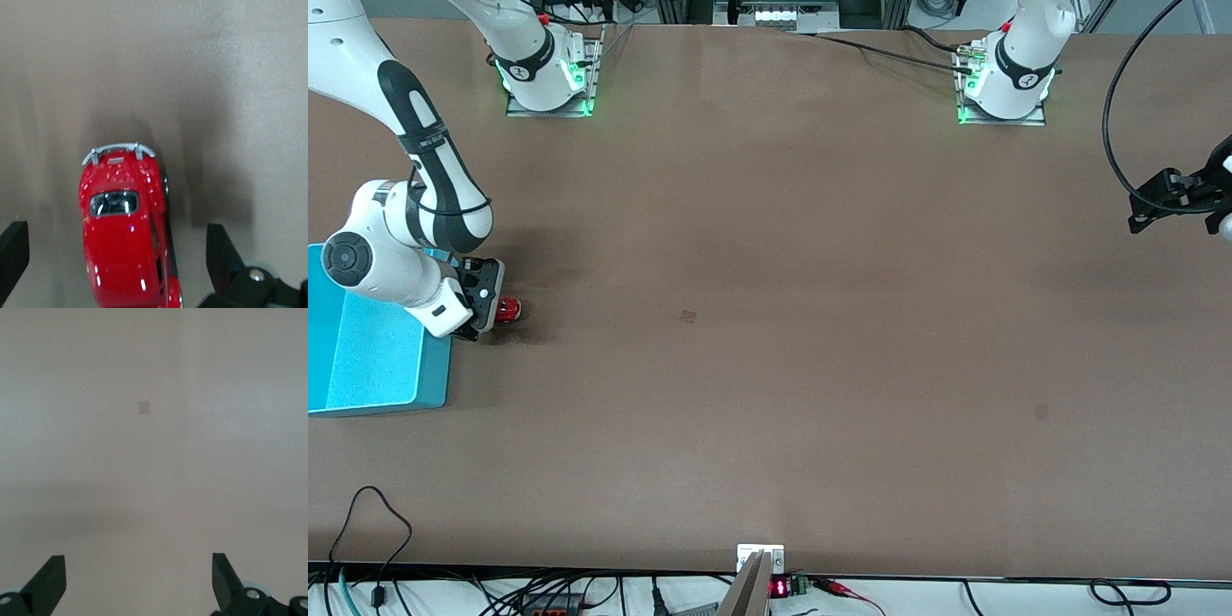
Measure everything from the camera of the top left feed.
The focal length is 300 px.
Sideways move to line up with the red beetle toy at (124, 234), please. [millimeters] Roughly is fine. Reply in plain English.
Best guess: 3mm to the right.
